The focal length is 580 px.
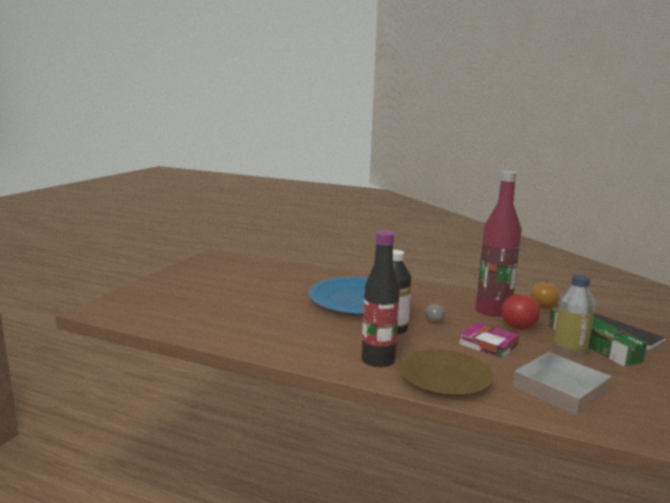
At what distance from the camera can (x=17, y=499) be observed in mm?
1537

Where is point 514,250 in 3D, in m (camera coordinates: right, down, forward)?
(0.366, -0.001, 1.185)

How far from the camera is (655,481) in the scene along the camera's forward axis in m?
1.68

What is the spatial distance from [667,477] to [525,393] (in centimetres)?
21.8

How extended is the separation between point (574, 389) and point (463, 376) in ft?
0.58

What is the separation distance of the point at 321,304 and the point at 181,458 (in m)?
0.83

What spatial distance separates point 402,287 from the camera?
1.10 meters

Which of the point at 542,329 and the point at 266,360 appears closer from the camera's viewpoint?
the point at 266,360

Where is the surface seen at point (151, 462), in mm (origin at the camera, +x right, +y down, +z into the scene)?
(-536, 617, 1698)

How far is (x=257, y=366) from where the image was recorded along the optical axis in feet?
3.28

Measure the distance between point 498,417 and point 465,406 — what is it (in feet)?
0.17

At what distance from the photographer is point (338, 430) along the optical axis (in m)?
1.88

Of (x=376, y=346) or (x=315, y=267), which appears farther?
(x=315, y=267)

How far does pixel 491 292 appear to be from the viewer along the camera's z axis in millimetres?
1211

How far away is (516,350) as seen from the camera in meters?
1.07

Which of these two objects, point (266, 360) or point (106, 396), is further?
point (106, 396)

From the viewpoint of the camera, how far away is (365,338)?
3.272 ft

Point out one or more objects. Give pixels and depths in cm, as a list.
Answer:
- bottle (380, 305): 96.3 cm
- plate (446, 371): 98.1 cm
- tray (562, 379): 96.7 cm
